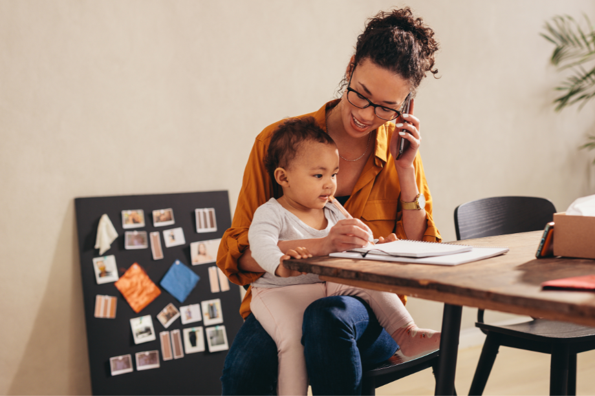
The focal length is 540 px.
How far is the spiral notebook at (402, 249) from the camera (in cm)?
116.1
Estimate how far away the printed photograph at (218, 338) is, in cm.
246.5
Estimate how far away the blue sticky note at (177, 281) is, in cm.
243.4
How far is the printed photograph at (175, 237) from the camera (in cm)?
245.1
